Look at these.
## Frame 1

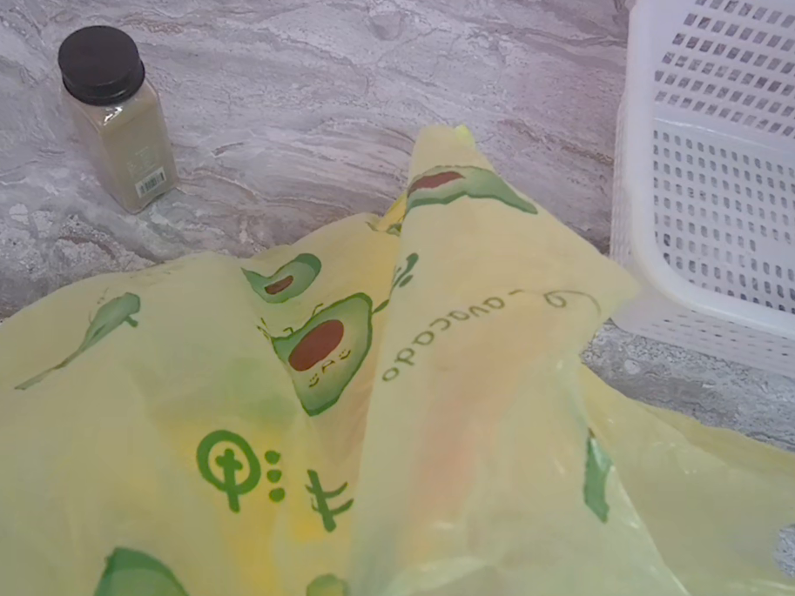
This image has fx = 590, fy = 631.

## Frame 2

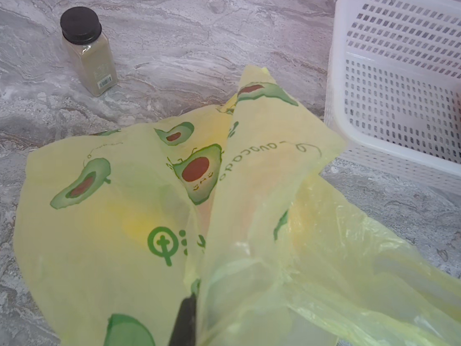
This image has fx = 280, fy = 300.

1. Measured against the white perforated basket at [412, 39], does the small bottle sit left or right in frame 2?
left
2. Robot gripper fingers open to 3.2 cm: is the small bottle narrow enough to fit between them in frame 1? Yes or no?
no
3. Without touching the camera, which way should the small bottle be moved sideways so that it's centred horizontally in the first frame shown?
right
